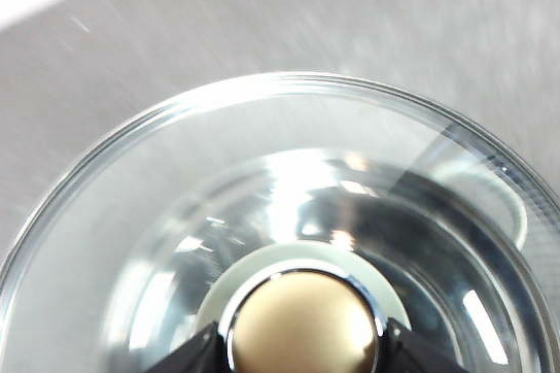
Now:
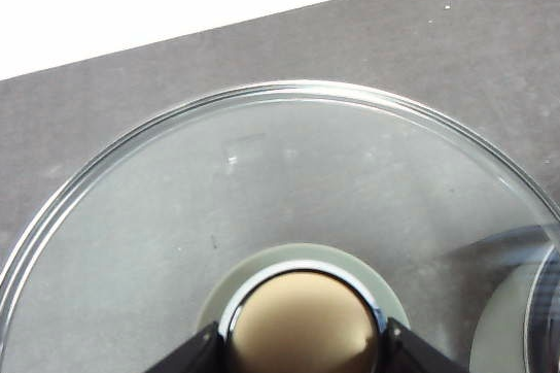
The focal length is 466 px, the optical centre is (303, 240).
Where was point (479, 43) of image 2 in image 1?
[128, 56]
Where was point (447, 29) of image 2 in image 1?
[93, 49]
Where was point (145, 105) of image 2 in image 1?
out of view
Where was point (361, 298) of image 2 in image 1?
moved
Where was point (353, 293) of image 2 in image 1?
moved
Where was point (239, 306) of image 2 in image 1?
moved
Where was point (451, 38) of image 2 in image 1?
[99, 58]
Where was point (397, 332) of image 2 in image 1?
on the gripper
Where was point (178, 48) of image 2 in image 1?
out of view
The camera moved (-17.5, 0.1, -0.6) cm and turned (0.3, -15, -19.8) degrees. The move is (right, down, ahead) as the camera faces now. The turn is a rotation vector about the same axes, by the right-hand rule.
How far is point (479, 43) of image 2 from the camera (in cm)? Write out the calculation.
In image 1: (128, 56)
Lens distortion: small
With the camera's turn undone = (128, 56) rotated by (-0.3, 15, 19.8) degrees = (323, 41)
Parallax in x = 323 - 479 = -156 px
Pixels from centre = 323 - 303 = 20 px
Depth = (focal length × move right - pixels from centre × move ahead) / parallax = (466 × (-17.5) - 20 × (-0.6)) / (-156) = (-8155 - (-12)) / (-156) = -8143 / (-156) = 52.2 cm
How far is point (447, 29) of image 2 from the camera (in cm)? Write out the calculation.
In image 1: (93, 49)
Lens distortion: small
With the camera's turn undone = (93, 49) rotated by (-0.3, 15, 19.8) degrees = (295, 27)
Parallax in x = 295 - 447 = -152 px
Pixels from centre = 295 - 303 = -8 px
Depth = (focal length × move right - pixels from centre × move ahead) / parallax = (466 × (-17.5) - (-8) × (-0.6)) / (-152) = (-8155 - 4.8) / (-152) = -8159.8 / (-152) = 53.7 cm
